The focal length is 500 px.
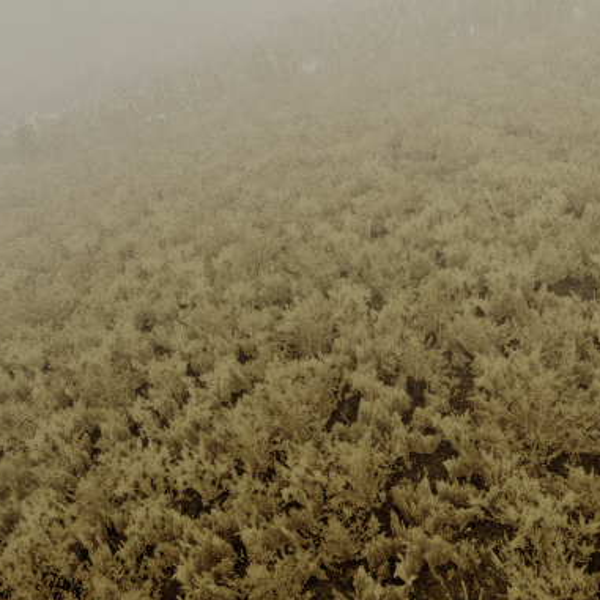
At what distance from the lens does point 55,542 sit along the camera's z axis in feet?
16.0

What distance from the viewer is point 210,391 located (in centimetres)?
583

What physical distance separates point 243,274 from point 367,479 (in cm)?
376

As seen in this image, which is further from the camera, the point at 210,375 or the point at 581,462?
the point at 210,375

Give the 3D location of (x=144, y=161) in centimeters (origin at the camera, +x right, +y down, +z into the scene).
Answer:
(-482, -428, 1464)

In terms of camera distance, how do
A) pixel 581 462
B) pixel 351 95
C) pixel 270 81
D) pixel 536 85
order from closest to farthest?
pixel 581 462, pixel 536 85, pixel 351 95, pixel 270 81

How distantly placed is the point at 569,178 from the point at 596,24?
31.0ft

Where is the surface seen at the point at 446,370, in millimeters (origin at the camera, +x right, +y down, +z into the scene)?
(1475, 696, 5667)

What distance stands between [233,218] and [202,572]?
273 inches

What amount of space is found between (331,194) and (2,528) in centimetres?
701

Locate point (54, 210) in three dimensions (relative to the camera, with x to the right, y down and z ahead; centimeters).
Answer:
(-649, -236, 1234)

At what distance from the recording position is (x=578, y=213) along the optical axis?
794cm

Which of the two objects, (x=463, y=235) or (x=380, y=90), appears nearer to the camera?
(x=463, y=235)

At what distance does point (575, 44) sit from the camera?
1301 centimetres

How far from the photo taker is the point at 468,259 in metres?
7.23

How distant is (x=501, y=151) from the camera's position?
30.7ft

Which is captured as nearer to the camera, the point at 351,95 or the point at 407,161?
the point at 407,161

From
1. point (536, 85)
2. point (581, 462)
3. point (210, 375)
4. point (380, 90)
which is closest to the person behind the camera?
point (581, 462)

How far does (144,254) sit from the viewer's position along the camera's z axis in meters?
8.88

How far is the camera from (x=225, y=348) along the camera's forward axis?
6.65 m

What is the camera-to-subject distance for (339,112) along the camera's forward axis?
13668 millimetres

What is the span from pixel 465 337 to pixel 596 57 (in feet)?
31.8
